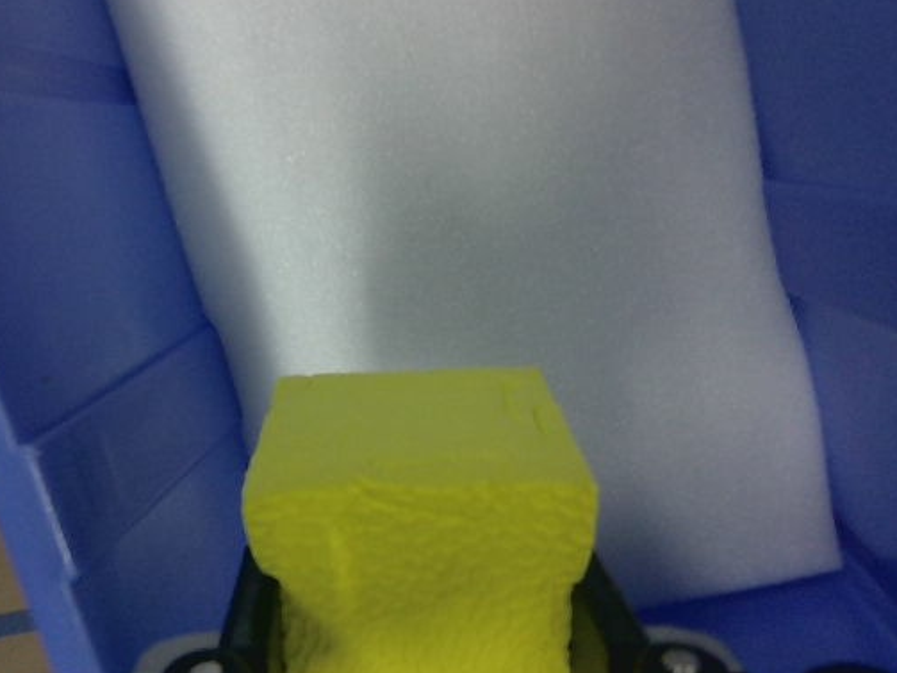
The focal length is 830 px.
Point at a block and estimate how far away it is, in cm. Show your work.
Location: (418, 548)
Edge pixels: (250, 544), (592, 544)
Apparent size = 592 - 250 = 342 px
Physical size ~ 6.0 cm
Depth = focal length * physical size / apparent size = 830 * 6.0 / 342 = 14.6 cm
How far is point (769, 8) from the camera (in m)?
0.206
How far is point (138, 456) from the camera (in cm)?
19.9
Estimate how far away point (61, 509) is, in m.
0.166
